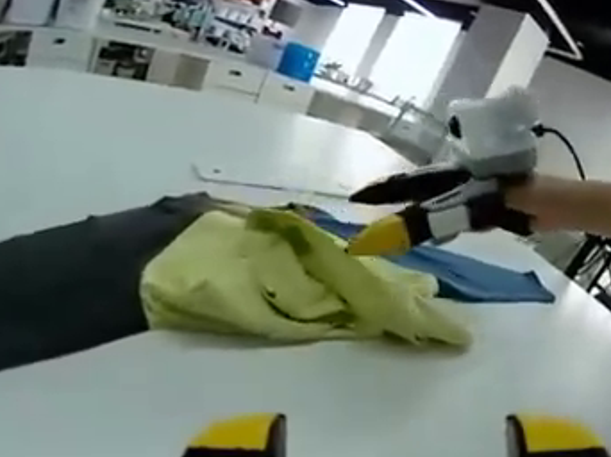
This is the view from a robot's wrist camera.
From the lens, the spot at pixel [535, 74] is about four thousand three hundred forty-six millimetres away.
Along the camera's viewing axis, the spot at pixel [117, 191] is three hundred seventy-seven millimetres out.
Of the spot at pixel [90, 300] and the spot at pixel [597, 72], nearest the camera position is the spot at pixel [90, 300].
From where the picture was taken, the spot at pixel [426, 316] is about three hundred twenty-nine millimetres away.
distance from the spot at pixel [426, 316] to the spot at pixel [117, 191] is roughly three hundred forty-eight millimetres
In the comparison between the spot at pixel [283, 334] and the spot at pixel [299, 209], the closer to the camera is the spot at pixel [283, 334].
